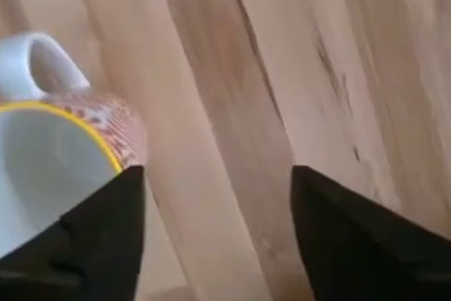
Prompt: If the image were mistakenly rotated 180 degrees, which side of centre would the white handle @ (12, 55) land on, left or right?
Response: right

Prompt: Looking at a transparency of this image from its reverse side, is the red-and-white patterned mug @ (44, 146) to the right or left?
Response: right

